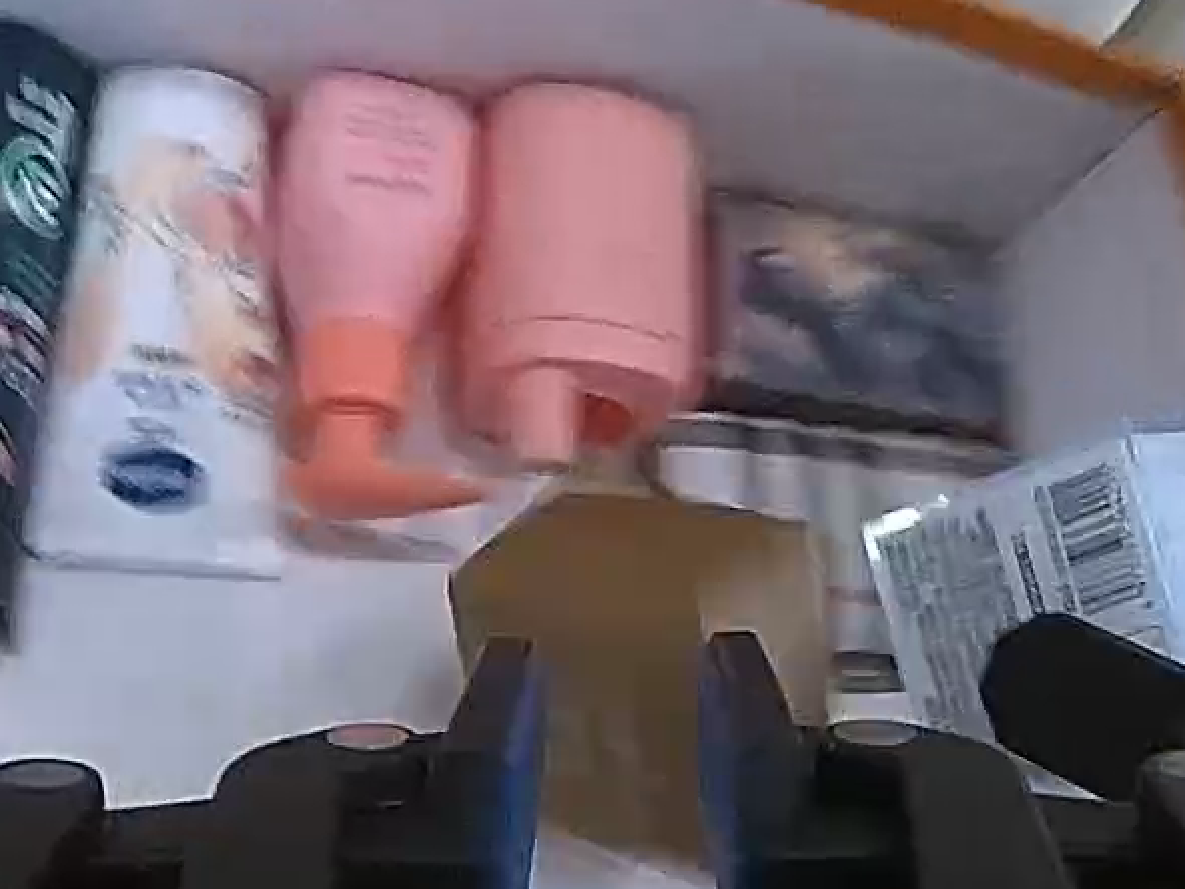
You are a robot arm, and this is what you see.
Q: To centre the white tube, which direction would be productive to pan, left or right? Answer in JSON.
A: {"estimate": "left"}
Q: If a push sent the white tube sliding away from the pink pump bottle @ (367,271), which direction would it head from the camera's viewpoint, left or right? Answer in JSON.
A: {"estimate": "left"}
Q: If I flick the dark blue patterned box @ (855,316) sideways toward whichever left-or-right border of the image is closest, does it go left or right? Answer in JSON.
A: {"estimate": "right"}
